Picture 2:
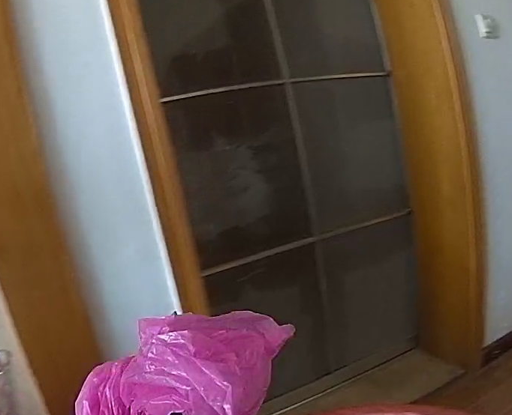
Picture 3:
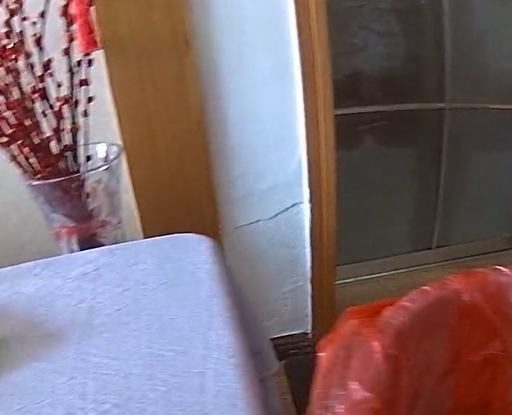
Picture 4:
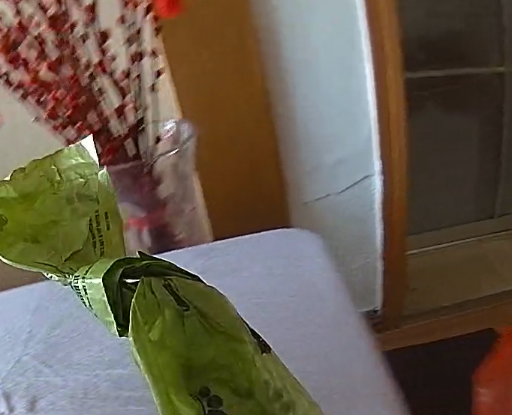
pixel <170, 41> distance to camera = 738 millimeters.
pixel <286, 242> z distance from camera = 344 millimeters.
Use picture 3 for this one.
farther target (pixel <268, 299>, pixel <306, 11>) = Pixel <268, 299>.
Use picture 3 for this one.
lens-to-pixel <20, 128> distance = 472 millimeters.
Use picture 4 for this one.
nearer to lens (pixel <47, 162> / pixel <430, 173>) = Pixel <47, 162>.
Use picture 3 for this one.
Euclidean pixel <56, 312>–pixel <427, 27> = 1241 millimeters.
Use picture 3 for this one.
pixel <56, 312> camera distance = 322 millimeters.
